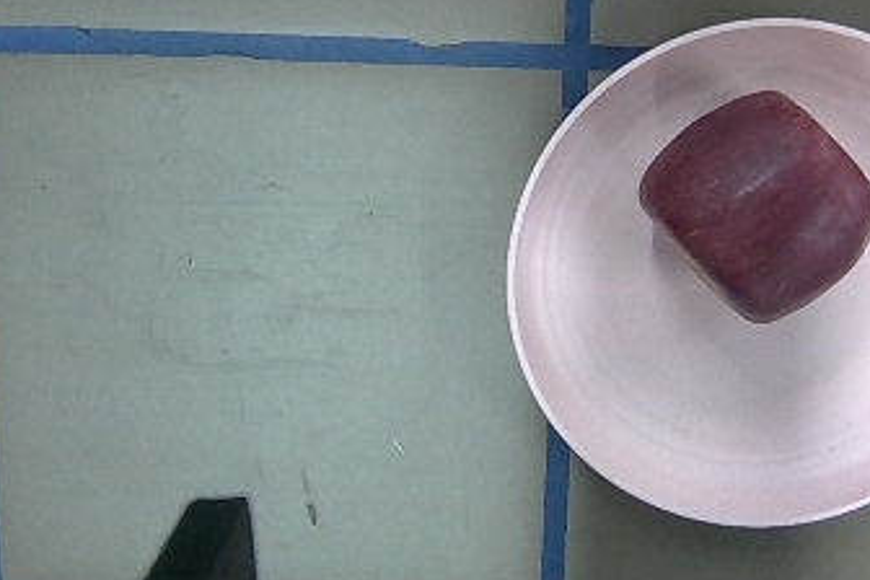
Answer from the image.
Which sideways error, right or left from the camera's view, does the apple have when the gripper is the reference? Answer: Right.
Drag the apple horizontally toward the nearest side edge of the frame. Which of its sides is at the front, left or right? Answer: Right.
